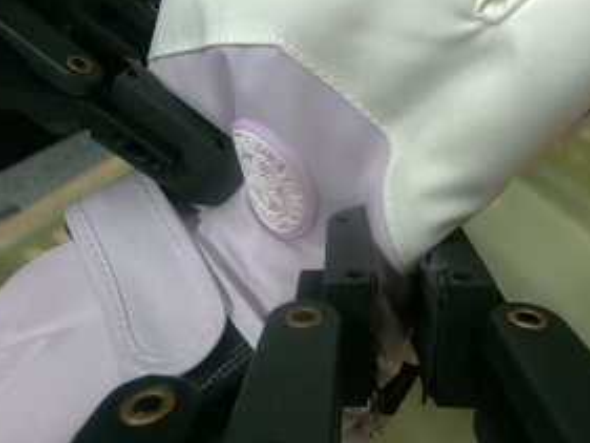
Tell me the distance from the viewpoint to pixel (450,435). (in cm) Digits only.
19.4
What's the range from the camera to pixel (196,273), in cm? Digits only.
10.6
At what distance from the camera does pixel (410,263) appear, in cm? Digits only.
8.9
Length of the straight line joining pixel (324,198) and the round badge @ (274,190), in cm? Digits only.
1.1
From where this photo was taken, how far away is the round badge @ (274,190), in cm? Digits only.
9.6
From the camera's point of view, is pixel (324,198) or pixel (582,43) farther away?
pixel (324,198)
Pixel (280,181) closer than 20 centimeters to the lens?
Yep.
What's the distance to pixel (78,336) from the camera position, in cm? Digits only.
10.3
